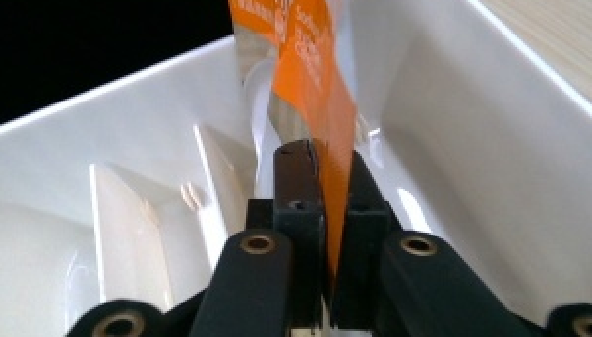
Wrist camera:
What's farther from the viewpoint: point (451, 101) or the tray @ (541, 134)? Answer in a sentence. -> Between point (451, 101) and the tray @ (541, 134), the greater distance from the camera belongs to point (451, 101).
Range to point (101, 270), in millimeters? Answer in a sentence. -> The camera is separated from point (101, 270) by 156 mm.
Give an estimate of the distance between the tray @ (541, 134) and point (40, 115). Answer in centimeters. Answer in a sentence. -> Measured point to point, the tray @ (541, 134) and point (40, 115) are 18.9 cm apart.
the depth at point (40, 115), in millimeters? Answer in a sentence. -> Point (40, 115) sits 166 mm from the camera.
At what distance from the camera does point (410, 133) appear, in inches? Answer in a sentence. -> Point (410, 133) has a depth from the camera of 9.2 in.
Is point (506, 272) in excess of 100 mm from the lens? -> Yes.
